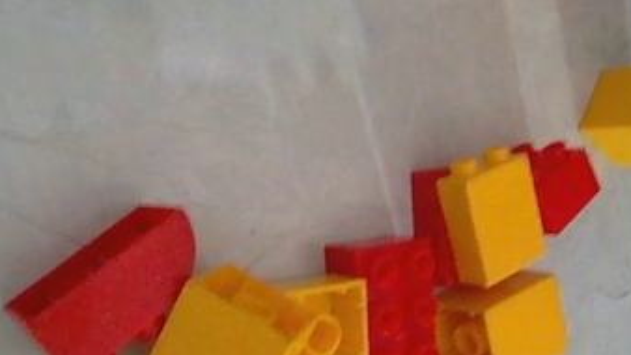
- If one person said the red lego at (107, 298) is left of the glossy red sloped brick at (564, 176) and another said the glossy red sloped brick at (564, 176) is left of the red lego at (107, 298), which claim would be right, the first claim or the second claim?
- the first claim
- To find the red lego at (107, 298) in a copy of this photo flipped top-to-bottom, should you look on the right or left?
- left
- If depth is the z coordinate along the optical axis, pointing away from the lens, is the depth of the red lego at (107, 298) lower than that of the glossy red sloped brick at (564, 176)?
- yes
- In top-left-origin pixel coordinates, would checking whether the y of the glossy red sloped brick at (564, 176) is below the y of the red lego at (107, 298) numerically return true?
- yes
- If the photo were flipped vertically, which side would the glossy red sloped brick at (564, 176) be on, left or right?
- right
